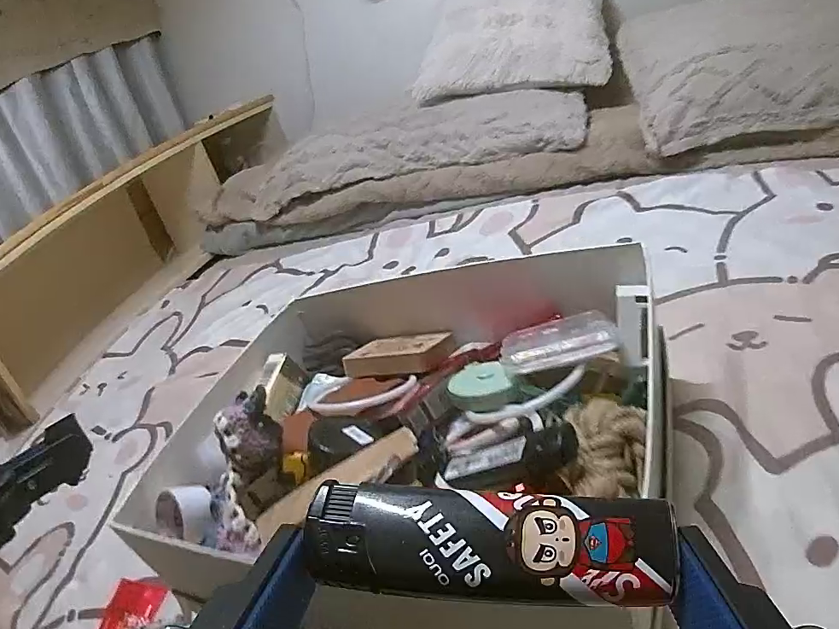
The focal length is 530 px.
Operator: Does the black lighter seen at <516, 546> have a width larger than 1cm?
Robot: yes
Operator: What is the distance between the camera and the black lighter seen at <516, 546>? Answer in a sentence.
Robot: The camera is separated from the black lighter seen at <516, 546> by 9.7cm.
